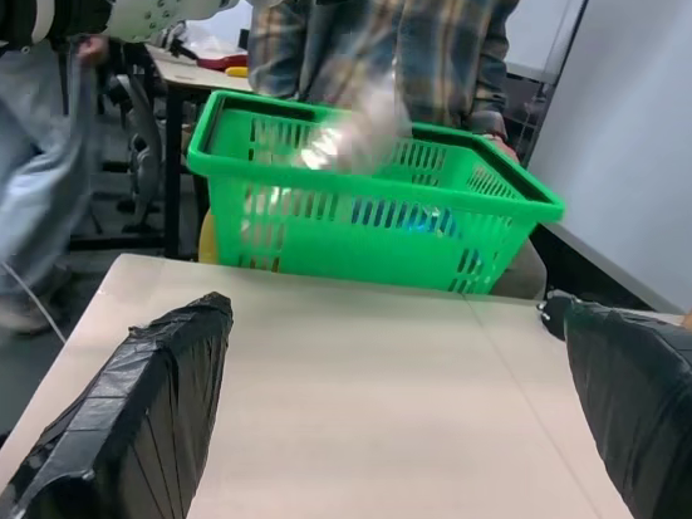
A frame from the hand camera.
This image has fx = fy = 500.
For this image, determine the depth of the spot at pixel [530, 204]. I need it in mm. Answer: 541 millimetres
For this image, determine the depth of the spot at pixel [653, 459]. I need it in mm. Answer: 71 millimetres
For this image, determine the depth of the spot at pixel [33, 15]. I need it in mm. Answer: 250 millimetres
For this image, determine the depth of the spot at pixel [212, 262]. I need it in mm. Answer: 561 millimetres
